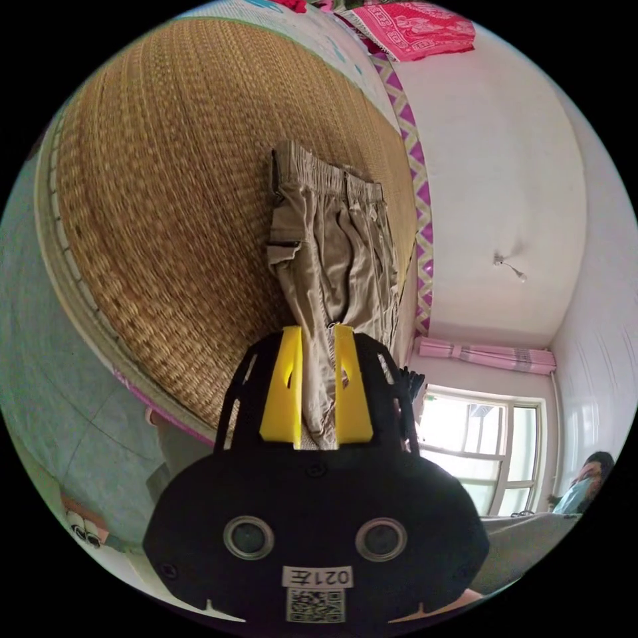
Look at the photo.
**Please determine whether the point at (271, 308) is closer to the camera than the point at (349, 218). Reply YES or NO.**
YES

**The point at (271, 308) is how far from the point at (349, 218), in metres? Reply in plain English.**
Close to 0.170 m.

**Which of the two, the point at (321, 388) or the point at (232, 269), is further from the camera? Reply in plain English.**
The point at (321, 388) is deeper.

**How far away does the point at (468, 280) sit from the point where this was shot, in metres? Reply in plain English.**
Around 1.610 m.

**Find the depth of the point at (155, 318). Give it in metres. Reply in plain English.**
Close to 0.089 m.

